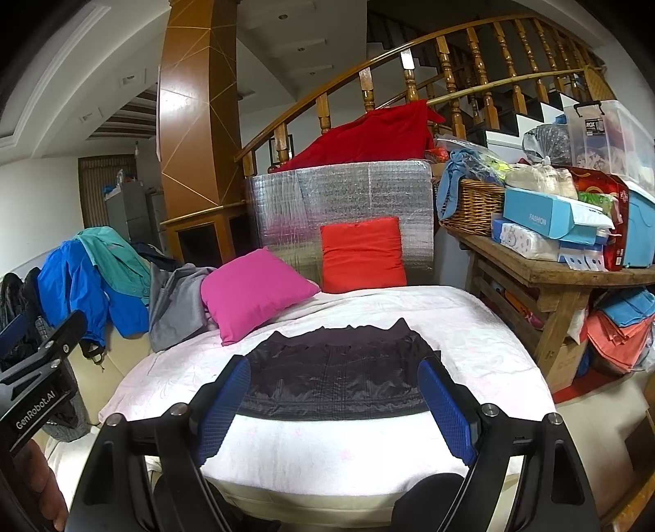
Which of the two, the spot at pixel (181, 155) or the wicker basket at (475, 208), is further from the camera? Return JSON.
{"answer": "spot at pixel (181, 155)"}

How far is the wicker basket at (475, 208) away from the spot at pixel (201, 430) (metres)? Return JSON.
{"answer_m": 0.998}

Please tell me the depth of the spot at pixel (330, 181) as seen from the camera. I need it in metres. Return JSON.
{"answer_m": 1.215}

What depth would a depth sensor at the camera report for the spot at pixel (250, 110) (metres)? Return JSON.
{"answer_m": 3.443}

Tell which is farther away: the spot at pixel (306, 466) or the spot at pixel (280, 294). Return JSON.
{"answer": "spot at pixel (280, 294)"}

